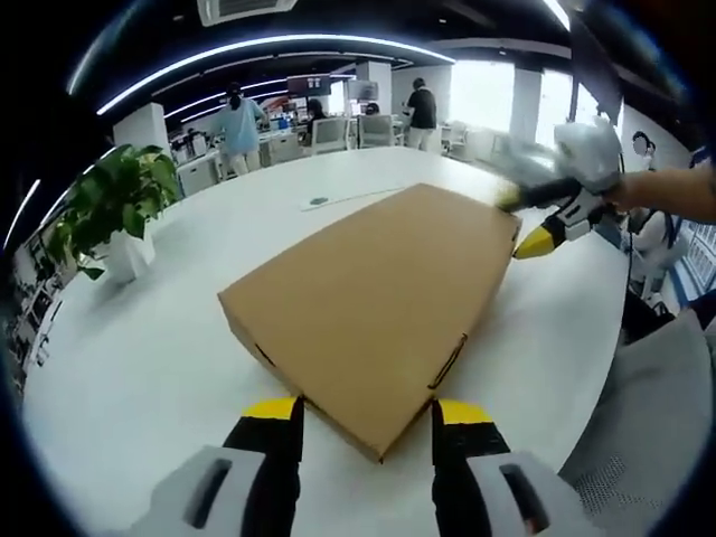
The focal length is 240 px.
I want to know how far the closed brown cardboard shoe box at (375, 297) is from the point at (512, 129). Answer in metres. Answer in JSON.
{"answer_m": 4.758}
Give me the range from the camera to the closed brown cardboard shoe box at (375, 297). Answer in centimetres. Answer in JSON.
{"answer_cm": 14.2}
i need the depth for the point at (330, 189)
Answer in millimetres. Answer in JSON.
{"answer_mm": 554}
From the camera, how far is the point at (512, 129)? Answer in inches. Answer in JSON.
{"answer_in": 113.2}
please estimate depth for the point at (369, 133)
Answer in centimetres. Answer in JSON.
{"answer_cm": 263.7}
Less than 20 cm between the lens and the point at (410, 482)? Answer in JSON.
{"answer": true}
